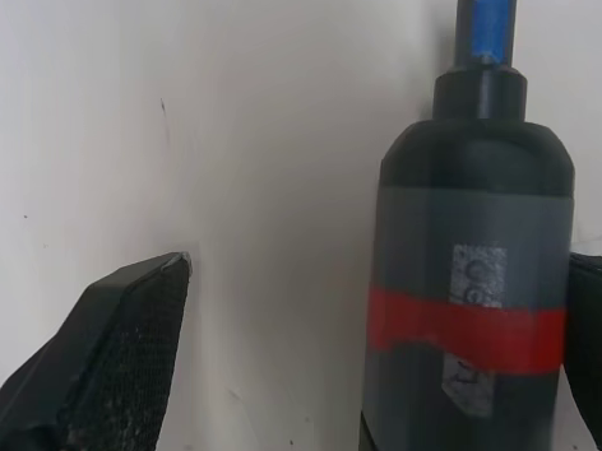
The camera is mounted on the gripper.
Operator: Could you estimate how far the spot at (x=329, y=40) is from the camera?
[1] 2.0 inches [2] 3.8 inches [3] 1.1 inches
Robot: [2] 3.8 inches
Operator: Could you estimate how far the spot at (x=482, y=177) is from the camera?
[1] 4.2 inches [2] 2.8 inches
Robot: [2] 2.8 inches
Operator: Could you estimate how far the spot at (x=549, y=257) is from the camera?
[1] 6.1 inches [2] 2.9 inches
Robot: [2] 2.9 inches
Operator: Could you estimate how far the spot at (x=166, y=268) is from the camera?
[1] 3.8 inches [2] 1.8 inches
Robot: [1] 3.8 inches
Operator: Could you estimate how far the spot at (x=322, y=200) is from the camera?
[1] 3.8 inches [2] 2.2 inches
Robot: [1] 3.8 inches
